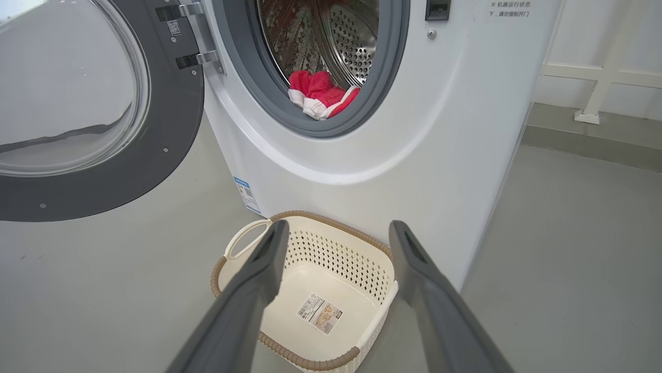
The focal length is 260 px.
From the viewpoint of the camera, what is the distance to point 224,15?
40.3cm

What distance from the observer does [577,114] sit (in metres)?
0.83

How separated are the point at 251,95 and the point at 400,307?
0.48 meters

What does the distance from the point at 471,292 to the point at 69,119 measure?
0.74m

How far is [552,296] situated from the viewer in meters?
0.46

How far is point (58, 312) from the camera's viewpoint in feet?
1.82

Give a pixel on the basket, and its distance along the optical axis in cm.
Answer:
[357,264], 49.0 cm

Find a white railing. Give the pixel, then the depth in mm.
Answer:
(594, 78), 752 mm

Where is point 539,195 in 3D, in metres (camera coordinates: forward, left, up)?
(0.674, -0.564, -0.024)

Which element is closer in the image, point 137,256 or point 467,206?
point 467,206

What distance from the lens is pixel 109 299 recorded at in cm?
57.1

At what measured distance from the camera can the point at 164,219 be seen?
799mm

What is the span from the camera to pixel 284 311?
0.49m

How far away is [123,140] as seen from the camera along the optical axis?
1.370 ft

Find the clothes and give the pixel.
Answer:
(320, 95)

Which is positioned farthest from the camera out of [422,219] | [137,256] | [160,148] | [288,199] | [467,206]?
[137,256]

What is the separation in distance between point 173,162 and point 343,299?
0.42 meters

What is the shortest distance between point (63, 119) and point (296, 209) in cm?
41.1

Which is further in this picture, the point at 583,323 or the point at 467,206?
the point at 583,323

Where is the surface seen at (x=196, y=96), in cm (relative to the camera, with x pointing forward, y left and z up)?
(46.6, 24.7, 16.7)
